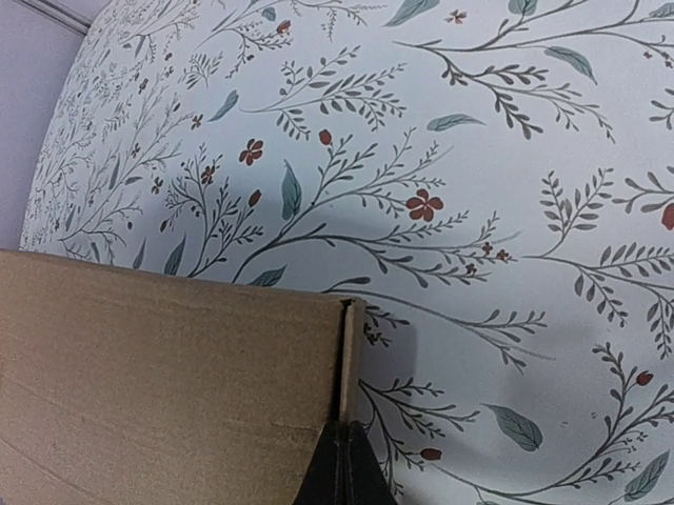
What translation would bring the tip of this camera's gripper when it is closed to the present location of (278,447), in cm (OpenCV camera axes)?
(-2.2, 1.5, 1.7)

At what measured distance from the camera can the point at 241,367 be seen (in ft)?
0.385

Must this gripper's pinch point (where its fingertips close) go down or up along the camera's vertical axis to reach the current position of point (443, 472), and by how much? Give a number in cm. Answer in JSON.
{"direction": "down", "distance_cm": 3.5}

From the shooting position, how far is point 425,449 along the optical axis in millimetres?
124

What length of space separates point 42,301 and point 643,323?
0.254 meters

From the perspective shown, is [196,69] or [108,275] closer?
[108,275]

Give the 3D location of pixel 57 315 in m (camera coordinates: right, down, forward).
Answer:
(-0.131, 0.030, 0.130)

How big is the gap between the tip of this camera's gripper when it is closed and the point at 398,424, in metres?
0.047

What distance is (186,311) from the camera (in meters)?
0.125

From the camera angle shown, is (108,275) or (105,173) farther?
(105,173)

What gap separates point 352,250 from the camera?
15.4cm

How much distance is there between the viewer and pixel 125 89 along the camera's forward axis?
309 mm

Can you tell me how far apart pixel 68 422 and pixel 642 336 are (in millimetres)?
248

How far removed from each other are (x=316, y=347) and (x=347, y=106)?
117mm

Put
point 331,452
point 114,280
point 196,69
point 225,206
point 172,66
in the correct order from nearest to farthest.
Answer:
point 331,452 → point 114,280 → point 225,206 → point 196,69 → point 172,66

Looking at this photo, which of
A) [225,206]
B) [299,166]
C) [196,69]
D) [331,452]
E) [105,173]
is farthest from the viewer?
[105,173]

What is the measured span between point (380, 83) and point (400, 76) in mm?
11

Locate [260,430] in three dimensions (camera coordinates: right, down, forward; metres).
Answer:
(-0.027, 0.063, 0.112)

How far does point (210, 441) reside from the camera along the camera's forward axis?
0.377 ft

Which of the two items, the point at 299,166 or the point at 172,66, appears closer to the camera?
the point at 299,166

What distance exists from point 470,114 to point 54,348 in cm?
21.7

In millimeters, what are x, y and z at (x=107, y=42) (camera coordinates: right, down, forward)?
(-348, -313, 401)

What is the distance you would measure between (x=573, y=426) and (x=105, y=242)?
336 mm

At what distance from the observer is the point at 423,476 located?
12.2 cm

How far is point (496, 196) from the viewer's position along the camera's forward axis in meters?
0.129

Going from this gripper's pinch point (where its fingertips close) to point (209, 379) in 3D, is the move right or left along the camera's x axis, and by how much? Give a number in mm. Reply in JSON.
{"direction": "left", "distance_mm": 48}

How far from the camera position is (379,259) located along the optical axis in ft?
0.484
